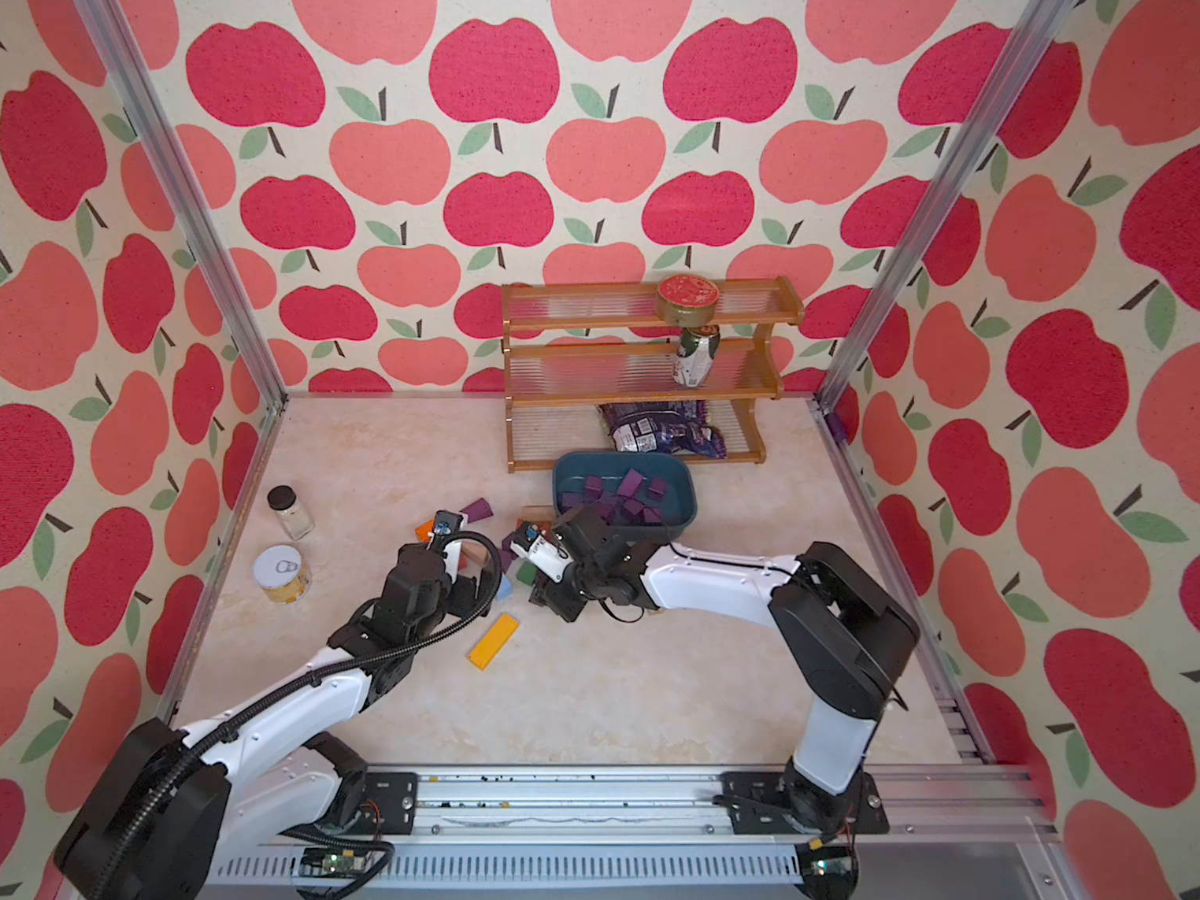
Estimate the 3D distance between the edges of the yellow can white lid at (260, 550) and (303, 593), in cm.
10.0
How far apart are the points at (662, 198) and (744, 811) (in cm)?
91.6
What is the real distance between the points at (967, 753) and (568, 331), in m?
0.924
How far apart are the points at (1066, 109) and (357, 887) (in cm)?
130.1
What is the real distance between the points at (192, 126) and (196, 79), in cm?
6.9
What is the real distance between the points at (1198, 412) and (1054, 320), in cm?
20.4
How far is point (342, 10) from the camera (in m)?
0.765
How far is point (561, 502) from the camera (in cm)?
102.5
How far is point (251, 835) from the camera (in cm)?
53.1
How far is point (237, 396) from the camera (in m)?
1.109
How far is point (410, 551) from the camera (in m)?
0.681
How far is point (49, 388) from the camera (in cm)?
67.2
